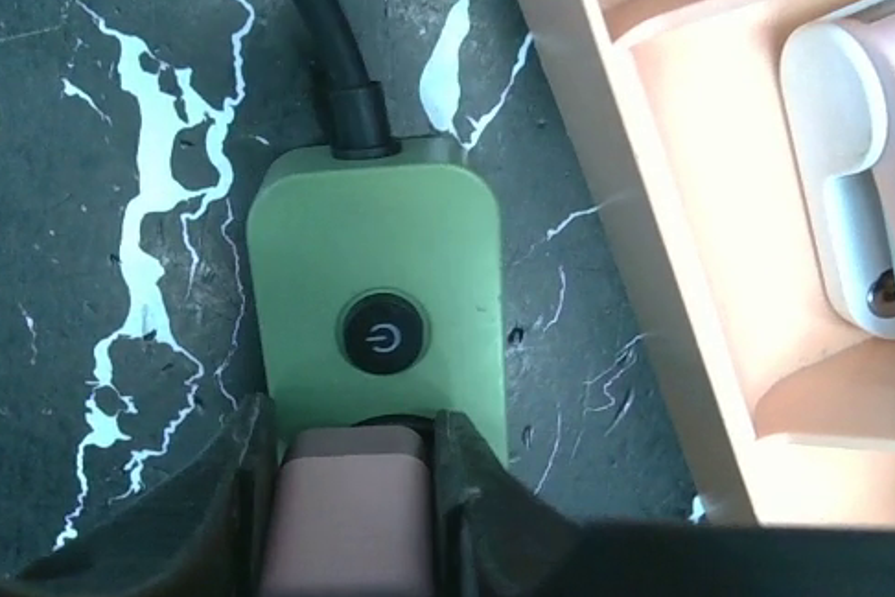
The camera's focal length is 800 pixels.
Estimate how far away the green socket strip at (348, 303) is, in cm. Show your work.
Actual size ≈ 4.3 cm
Edges: (257, 307), (500, 298)
Size in the image = √((500 − 257)² + (307 − 298)²) = 243 px
Depth = focal length × actual size ÷ size in the image = 800 × 4.3 ÷ 243 = 14.2 cm
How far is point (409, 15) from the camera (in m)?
0.158
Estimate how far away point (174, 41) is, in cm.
15.6
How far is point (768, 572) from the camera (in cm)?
3.3
